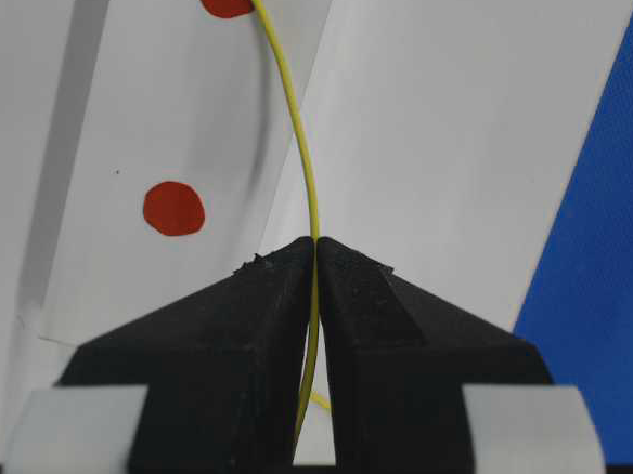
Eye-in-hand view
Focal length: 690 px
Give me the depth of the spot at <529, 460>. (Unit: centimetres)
6.4 centimetres
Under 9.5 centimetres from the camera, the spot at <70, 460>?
Yes
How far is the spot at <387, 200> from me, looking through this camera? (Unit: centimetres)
21.3 centimetres
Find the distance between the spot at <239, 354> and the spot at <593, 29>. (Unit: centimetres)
17.8 centimetres
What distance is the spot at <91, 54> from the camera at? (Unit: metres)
0.192 metres
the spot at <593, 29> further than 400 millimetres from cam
No
